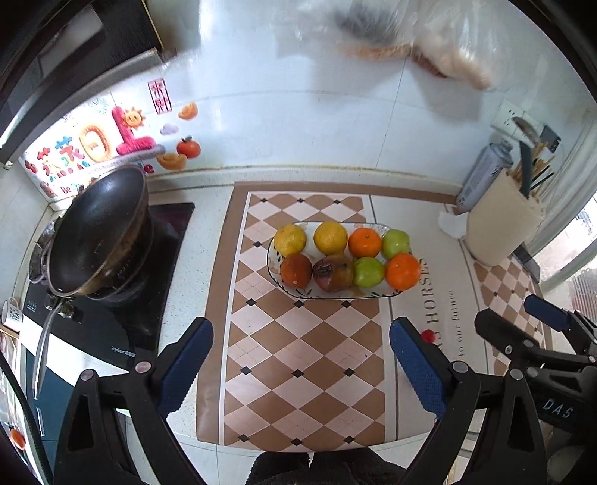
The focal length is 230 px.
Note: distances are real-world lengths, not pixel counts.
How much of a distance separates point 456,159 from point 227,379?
692 mm

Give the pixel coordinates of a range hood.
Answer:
(56, 71)

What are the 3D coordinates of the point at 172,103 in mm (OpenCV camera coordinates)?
(-259, -305, 337)

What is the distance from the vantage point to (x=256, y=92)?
1.128ft

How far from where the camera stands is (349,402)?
30.1 centimetres

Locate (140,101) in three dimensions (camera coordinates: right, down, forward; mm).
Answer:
(-335, -320, 311)

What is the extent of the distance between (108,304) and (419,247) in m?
0.694

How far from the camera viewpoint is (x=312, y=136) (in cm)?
43.8

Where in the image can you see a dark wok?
[99,231]

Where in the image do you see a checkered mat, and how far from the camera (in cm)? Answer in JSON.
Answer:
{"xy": [298, 358], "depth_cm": 34.0}

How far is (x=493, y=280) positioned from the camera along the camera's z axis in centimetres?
40.9

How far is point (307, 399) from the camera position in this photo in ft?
1.003

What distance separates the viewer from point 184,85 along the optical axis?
30.6cm

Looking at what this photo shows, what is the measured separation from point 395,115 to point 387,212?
22.3 centimetres

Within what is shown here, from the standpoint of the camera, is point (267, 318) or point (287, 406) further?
point (267, 318)

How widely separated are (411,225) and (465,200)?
202mm

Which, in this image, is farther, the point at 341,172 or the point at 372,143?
the point at 341,172

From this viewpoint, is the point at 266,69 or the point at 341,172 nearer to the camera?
the point at 266,69

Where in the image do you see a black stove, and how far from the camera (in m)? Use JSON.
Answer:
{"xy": [111, 324], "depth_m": 0.338}

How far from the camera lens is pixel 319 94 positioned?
350 mm

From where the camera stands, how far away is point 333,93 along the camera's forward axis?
0.347 metres
